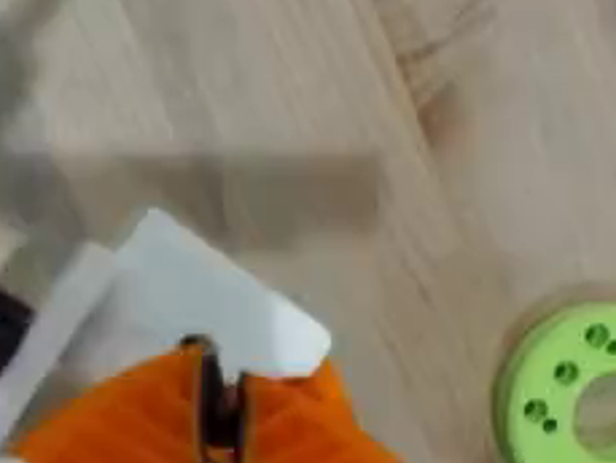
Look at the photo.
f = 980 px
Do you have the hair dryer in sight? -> Nope.
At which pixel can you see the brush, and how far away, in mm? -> Not in the image.
